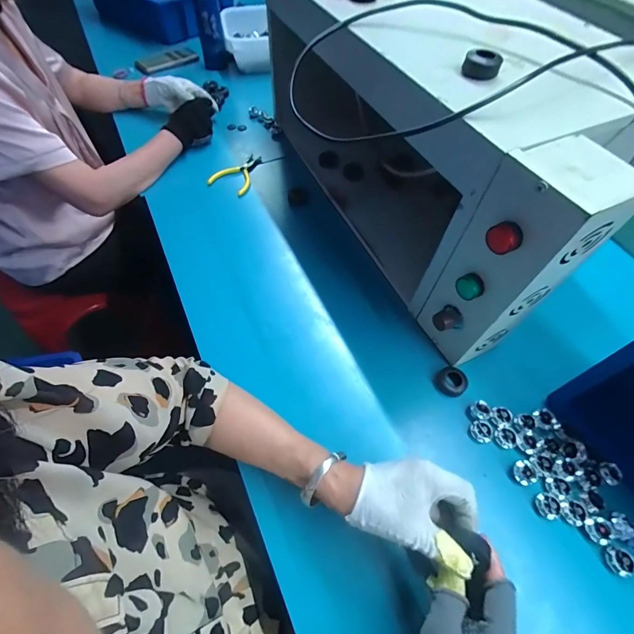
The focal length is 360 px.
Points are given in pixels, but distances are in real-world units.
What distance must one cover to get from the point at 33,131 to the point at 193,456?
1.806ft

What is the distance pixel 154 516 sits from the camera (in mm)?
298

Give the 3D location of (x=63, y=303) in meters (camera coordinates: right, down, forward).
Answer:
(-0.630, -0.034, 0.867)

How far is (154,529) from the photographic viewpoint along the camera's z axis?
0.290 metres

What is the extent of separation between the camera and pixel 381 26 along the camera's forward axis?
0.448 m

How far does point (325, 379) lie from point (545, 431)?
0.903 ft

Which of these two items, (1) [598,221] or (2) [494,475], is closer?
(1) [598,221]

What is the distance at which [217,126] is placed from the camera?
0.783 metres

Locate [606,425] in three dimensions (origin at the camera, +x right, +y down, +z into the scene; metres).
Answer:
(0.480, 0.179, 0.615)

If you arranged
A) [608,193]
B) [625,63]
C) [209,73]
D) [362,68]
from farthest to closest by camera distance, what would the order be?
[209,73]
[362,68]
[625,63]
[608,193]

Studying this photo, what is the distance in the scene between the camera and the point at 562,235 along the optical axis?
0.294 m

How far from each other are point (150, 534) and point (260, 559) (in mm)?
196

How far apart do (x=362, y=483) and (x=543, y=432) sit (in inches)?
10.15

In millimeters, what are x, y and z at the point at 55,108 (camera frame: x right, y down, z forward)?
(-486, -388, 640)

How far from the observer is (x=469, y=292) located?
1.306 feet

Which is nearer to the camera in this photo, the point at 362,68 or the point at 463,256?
the point at 463,256

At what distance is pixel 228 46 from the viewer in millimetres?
855

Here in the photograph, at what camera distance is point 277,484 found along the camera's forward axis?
406 millimetres

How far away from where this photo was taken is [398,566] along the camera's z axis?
1.199 feet

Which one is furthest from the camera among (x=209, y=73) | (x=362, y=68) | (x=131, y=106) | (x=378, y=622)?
(x=209, y=73)

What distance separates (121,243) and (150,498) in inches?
29.75

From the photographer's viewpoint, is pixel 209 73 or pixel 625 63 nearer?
pixel 625 63

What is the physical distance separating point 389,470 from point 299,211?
477 millimetres
